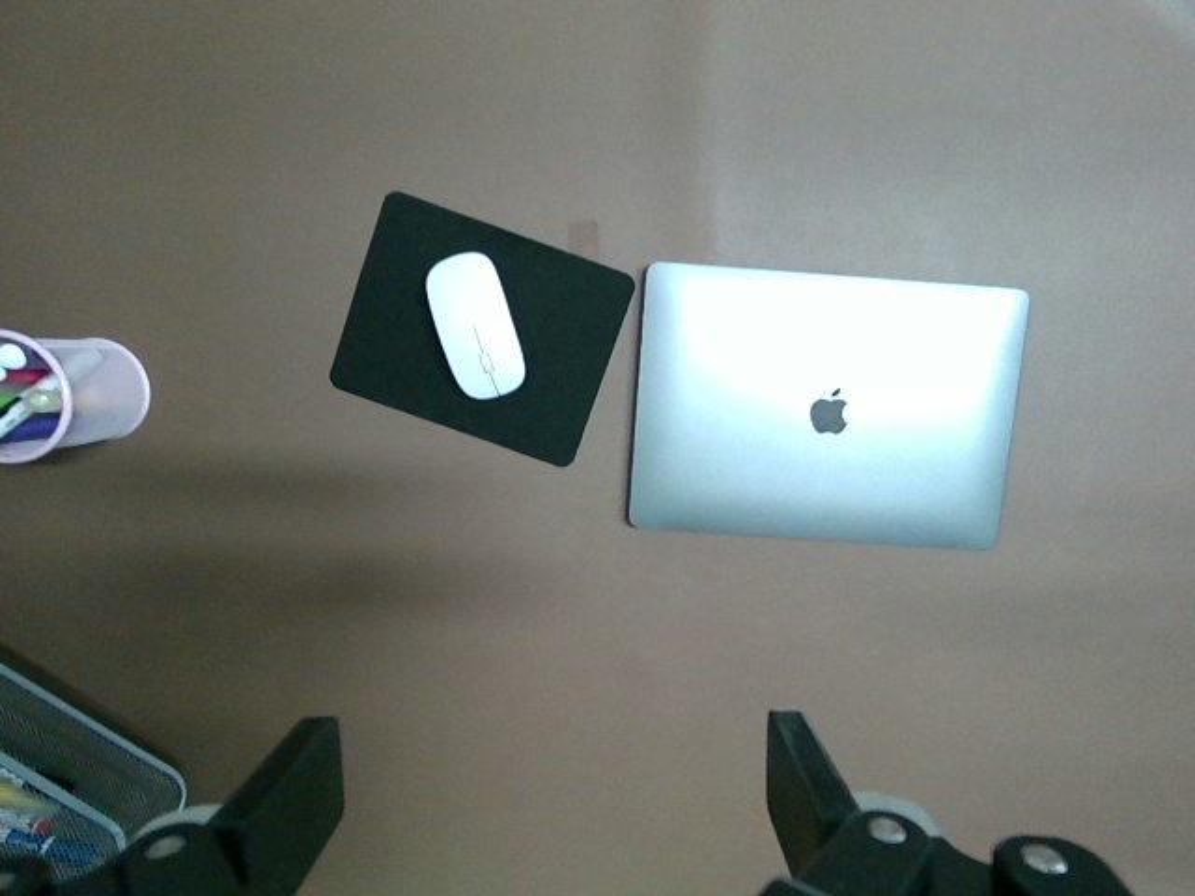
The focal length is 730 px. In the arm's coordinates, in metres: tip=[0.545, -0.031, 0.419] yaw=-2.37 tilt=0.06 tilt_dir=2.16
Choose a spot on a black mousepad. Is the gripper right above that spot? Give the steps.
Black mousepad: at (566, 299)
Going straight down, the gripper lands at: (596, 456)
Error right in the picture: about -0.020 m
Error up in the picture: about 0.124 m
Picture right, in the arm's axes = (cos(yaw), sin(yaw)) = (cos(-2.37), sin(-2.37)) = (-0.717, -0.697)
Picture up, in the arm's axes = (-sin(yaw), cos(yaw)) = (0.697, -0.717)
Move = error right * picture right + error up * picture up = -0.020 * (-0.717, -0.697) + 0.124 * (0.697, -0.717) = (0.101, -0.075) m
New position = tip + move = (0.545, -0.031) + (0.101, -0.075) = (0.646, -0.106) m
Distance to move = sqrt(0.101^2 + (-0.075)^2) = 0.126 m
Lined up (within 0.02 m)? 0.126 >= 0.02, so no
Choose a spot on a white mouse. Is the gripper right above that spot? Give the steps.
White mouse: at (471, 312)
Going straight down, the gripper lands at: (596, 456)
Error right in the picture: about -0.091 m
Error up in the picture: about 0.115 m
Picture right, in the arm's axes = (cos(yaw), sin(yaw)) = (cos(-2.37), sin(-2.37)) = (-0.717, -0.697)
Picture up, in the arm's axes = (-sin(yaw), cos(yaw)) = (0.697, -0.717)
Move = error right * picture right + error up * picture up = -0.091 * (-0.717, -0.697) + 0.115 * (0.697, -0.717) = (0.145, -0.019) m
New position = tip + move = (0.545, -0.031) + (0.145, -0.019) = (0.690, -0.050) m
Distance to move = sqrt(0.145^2 + (-0.019)^2) = 0.146 m
Lined up (within 0.02 m)? 0.146 >= 0.02, so no
